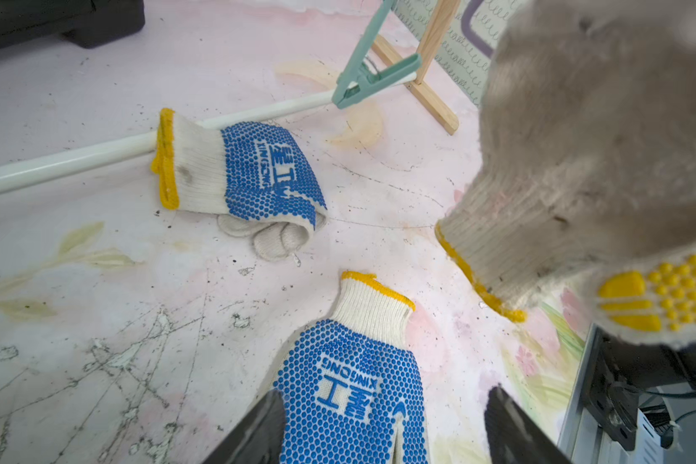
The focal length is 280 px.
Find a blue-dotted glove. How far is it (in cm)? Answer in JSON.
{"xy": [346, 382], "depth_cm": 21.3}
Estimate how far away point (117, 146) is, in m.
0.203
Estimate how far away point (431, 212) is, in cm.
36.1
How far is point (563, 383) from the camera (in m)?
0.326
